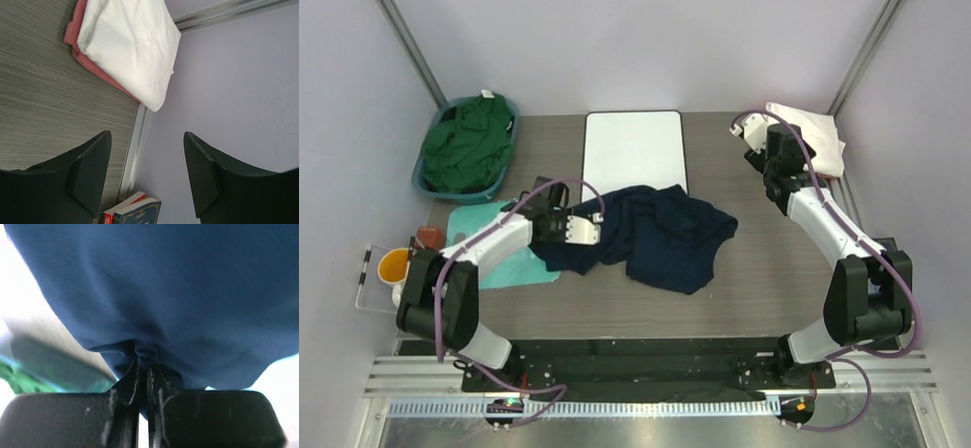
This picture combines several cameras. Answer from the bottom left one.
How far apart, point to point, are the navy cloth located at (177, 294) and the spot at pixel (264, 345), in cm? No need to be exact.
approx. 8 cm
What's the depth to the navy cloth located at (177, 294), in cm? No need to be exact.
approx. 12 cm
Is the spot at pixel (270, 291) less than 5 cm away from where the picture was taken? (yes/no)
no
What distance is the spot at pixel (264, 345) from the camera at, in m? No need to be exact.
approx. 0.14 m
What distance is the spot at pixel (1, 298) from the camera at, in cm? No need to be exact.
approx. 35 cm
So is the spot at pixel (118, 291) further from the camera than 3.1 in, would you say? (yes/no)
yes
